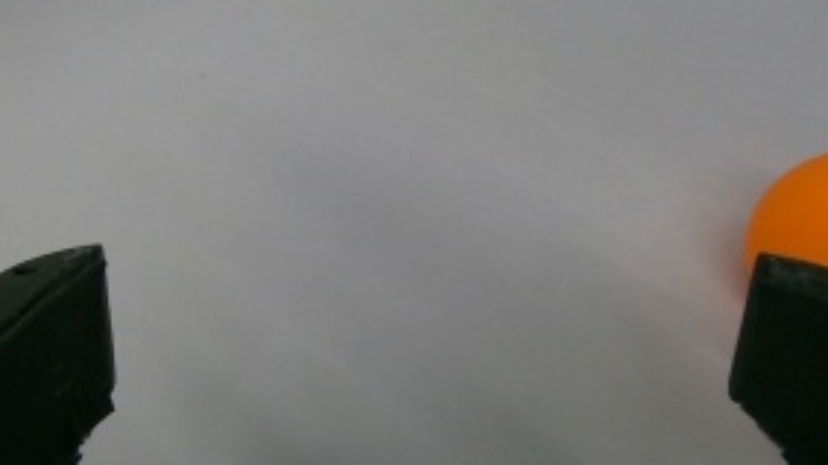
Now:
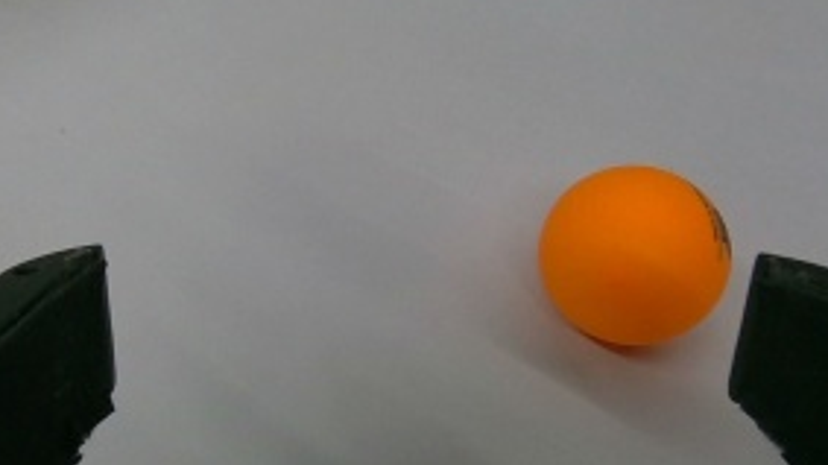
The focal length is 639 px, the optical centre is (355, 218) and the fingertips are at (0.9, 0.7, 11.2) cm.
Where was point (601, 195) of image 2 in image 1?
[823, 181]
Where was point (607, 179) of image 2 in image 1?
out of view
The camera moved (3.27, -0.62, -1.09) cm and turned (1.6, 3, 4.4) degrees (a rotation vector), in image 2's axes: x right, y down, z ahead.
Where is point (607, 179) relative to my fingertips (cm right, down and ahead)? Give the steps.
In image 1: out of view, so can't triangulate
Depth ≈ 14.2 cm
Right of the camera = (x − centre x) × depth / focal length = (607 − 355) × 14.2 / 639 = 5.6 cm
Down from the camera = (y − centre y) × depth / focal length = (179 − 218) × 14.2 / 639 = -0.9 cm
Offset = (right, down, depth) − fingertips = (5.6, -0.9, 14.2) − (0.9, 0.7, 11.2) = (4.7, -1.6, 3.0) cm
Would closing now pinch that exact spot? no
